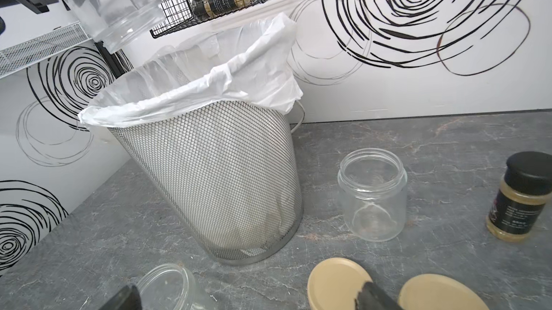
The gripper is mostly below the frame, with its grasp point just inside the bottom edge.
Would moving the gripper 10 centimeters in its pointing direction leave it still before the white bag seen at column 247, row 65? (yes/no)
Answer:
Yes.
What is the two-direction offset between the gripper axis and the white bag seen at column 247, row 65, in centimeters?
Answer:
Left by 0.4 centimeters and up by 5.8 centimeters.
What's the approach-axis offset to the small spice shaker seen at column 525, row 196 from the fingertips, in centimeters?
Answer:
15.2 centimeters.
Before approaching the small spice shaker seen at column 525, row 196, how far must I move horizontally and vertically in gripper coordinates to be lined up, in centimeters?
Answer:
Right by 29.2 centimeters and down by 6.2 centimeters.
